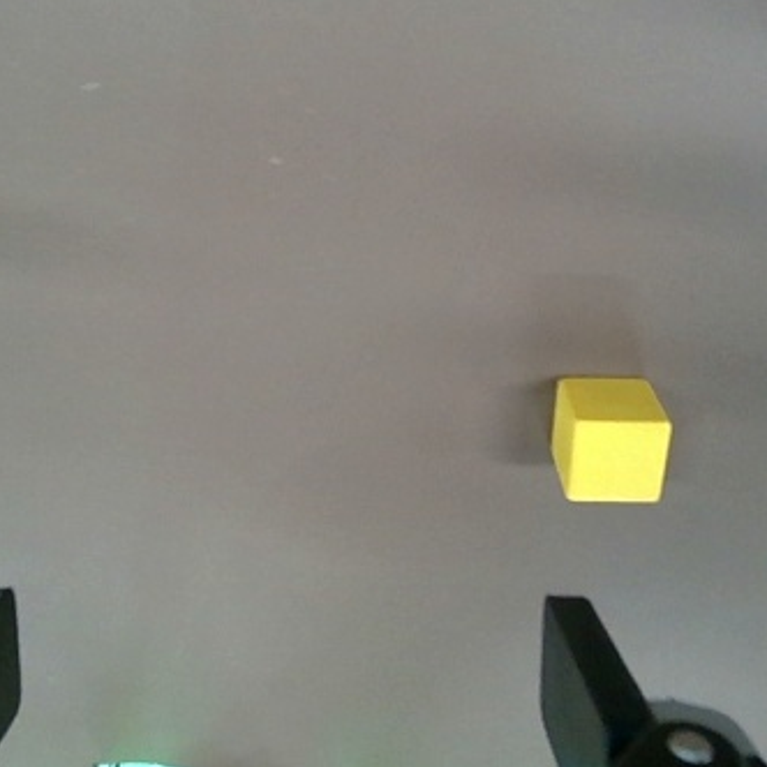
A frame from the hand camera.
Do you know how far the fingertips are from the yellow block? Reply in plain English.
The Euclidean distance from the gripper fingertips to the yellow block is 33.4 cm.
